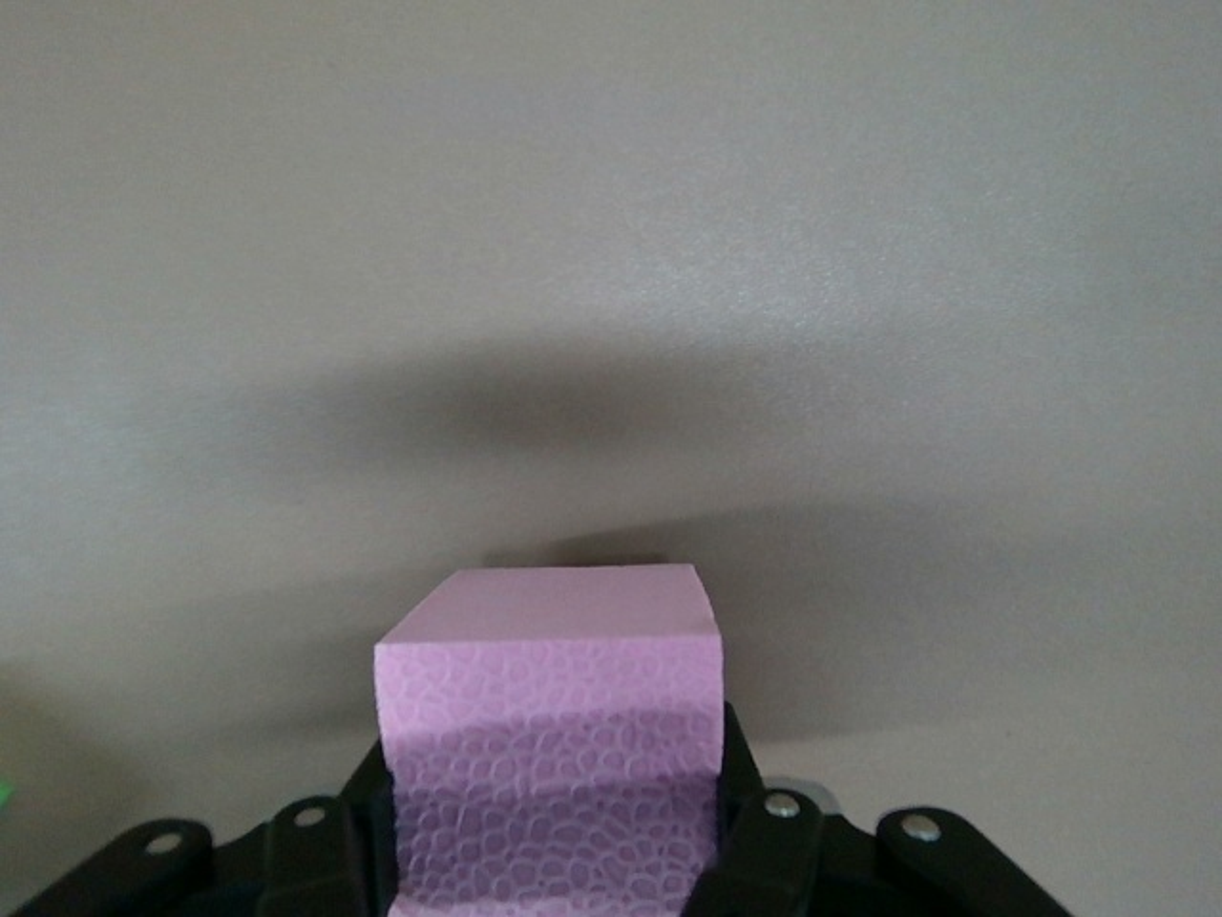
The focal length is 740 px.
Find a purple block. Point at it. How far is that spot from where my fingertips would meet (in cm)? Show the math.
Where the fingertips would meet: at (567, 730), depth ≈ 16.4 cm
Purple block: at (548, 698), depth ≈ 12.4 cm
Forward = object depth − fingertip depth = 12.4 − 16.4 = -4.0 cm
Right of the fingertips ≈ 0.0 cm
Down from the fingertips ≈ -2.0 cm
Distance = √(forward² + right² + down²) = √((-4.0)² + 0.0² + (-2.0)²) = 4.5 cm
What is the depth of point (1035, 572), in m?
0.194
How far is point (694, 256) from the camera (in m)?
0.190
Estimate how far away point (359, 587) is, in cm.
20.8
